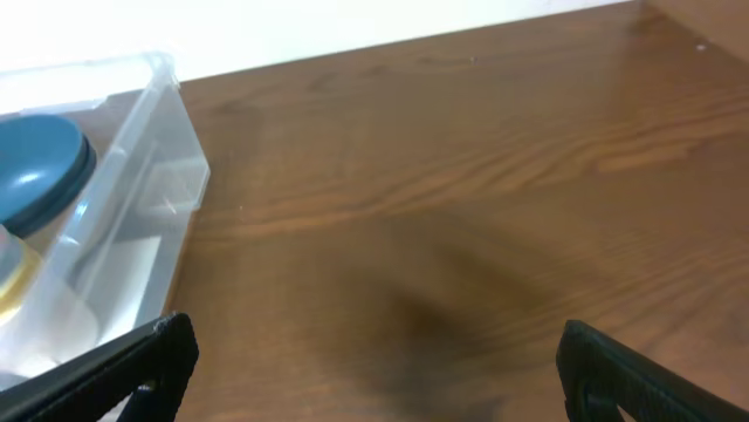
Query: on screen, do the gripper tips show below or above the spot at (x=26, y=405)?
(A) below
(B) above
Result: (B)
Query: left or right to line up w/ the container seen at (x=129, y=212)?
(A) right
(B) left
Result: (B)
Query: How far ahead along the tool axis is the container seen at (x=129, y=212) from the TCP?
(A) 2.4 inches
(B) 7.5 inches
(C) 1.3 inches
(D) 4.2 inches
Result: (B)
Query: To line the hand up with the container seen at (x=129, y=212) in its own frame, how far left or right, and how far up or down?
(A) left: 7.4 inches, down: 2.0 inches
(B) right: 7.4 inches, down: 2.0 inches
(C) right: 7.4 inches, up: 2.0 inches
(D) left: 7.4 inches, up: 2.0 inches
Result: (A)
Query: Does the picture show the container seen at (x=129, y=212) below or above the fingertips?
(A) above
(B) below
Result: (A)
